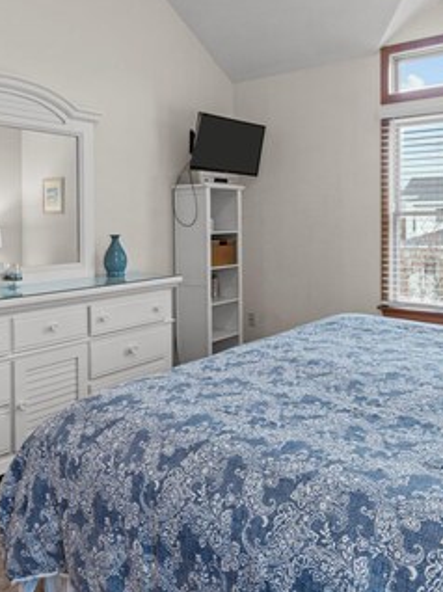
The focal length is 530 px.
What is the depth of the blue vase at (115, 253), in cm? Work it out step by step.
Edge pixels: (115, 234), (115, 278)
Physical size ≈ 29.7 cm
Apparent size = 278 - 234 = 44 px
Distance = focal length × physical size / apparent size = 530 × 29.7 / 44 = 357.8 cm
